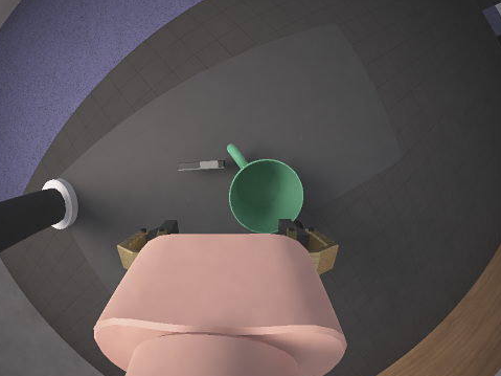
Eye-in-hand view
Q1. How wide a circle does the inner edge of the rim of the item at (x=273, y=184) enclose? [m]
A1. 0.074

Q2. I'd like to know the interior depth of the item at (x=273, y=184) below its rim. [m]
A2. 0.087

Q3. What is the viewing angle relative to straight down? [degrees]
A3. 8

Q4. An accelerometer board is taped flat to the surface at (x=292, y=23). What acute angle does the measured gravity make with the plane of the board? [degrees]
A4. 90

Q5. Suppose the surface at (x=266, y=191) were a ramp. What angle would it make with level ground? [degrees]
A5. 0

